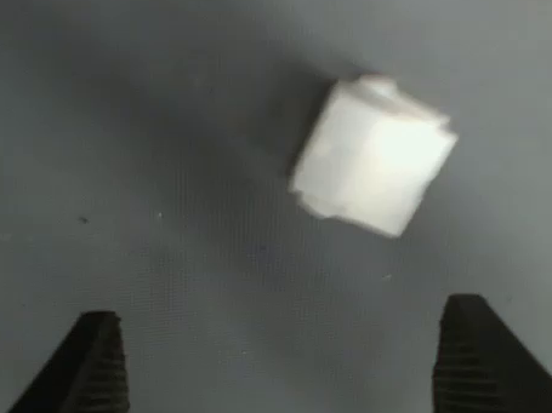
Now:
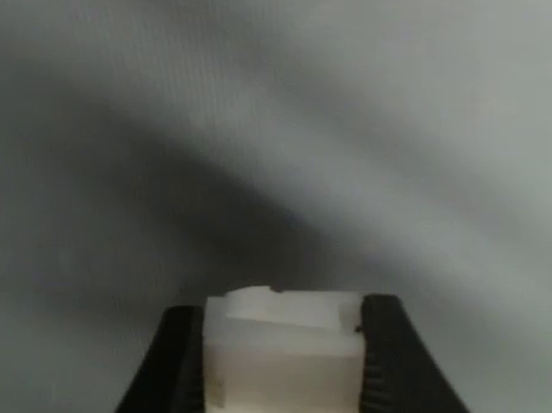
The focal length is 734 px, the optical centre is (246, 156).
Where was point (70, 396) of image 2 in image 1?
[165, 229]
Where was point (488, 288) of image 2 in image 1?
[550, 172]
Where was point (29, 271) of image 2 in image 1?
[156, 98]
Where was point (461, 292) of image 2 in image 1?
[526, 172]
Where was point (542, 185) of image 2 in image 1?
out of view
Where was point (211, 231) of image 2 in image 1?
[318, 80]
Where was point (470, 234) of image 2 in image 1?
[542, 113]
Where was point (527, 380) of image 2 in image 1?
out of view
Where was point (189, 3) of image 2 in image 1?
out of view
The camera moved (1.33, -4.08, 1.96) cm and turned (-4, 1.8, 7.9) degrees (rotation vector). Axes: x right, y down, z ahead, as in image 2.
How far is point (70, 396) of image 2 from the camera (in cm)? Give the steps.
Match in image 1: (165, 229)
Lens distortion: small
Corrected for the turn = (165, 229) rotated by (4, -1.8, -7.9) degrees = (149, 190)
Parallax in y = 190 − 396 = -206 px
Pixels from centre = 190 − 156 = 34 px
Depth = (focal length × move down − pixels from centre × move ahead) / parallax = (734 × (-4.08) − 34 × 1.96) / (-206) = (-2994.72 − 66.64) / (-206) = -3061.36 / (-206) = 14.9 cm
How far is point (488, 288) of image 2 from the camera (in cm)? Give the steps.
Match in image 1: (550, 172)
Lens distortion: small
Corrected for the turn = (550, 172) rotated by (4, -1.8, -7.9) degrees = (520, 81)
Parallax in y = 81 − 288 = -207 px
Pixels from centre = 81 − 156 = -75 px
Depth = (focal length × move down − pixels from centre × move ahead) / parallax = (734 × (-4.08) − (-75) × 1.96) / (-207) = (-2994.72 − (-147)) / (-207) = -2847.72 / (-207) = 13.8 cm
